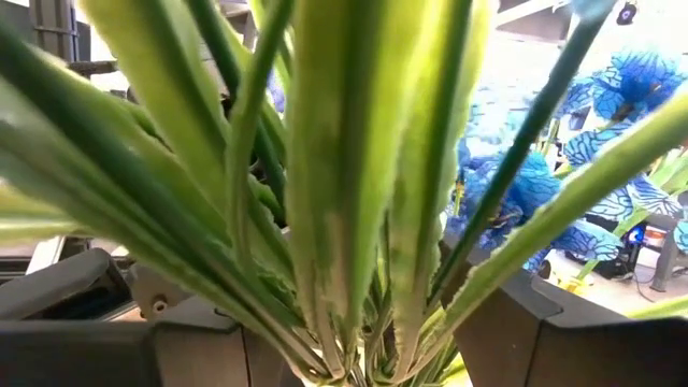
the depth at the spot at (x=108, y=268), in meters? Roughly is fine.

About 0.14 m

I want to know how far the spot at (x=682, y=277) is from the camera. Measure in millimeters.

About 2629 mm

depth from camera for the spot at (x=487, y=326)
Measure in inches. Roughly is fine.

About 3 in

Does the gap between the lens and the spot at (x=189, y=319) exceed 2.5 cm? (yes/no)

Yes

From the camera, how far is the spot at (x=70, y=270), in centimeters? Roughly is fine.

About 13 cm

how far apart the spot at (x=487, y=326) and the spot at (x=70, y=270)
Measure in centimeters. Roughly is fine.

About 14 cm

